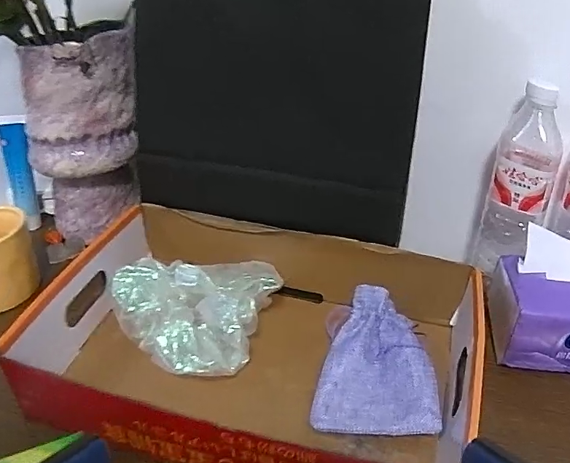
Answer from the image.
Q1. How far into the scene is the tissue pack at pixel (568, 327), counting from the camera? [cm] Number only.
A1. 41.5

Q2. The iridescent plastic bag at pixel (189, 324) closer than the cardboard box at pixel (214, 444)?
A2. no

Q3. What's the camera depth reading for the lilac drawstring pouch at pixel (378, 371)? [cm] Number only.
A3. 41.1

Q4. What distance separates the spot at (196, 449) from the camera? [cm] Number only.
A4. 32.4

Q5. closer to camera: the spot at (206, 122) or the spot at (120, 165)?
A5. spot at (206, 122)

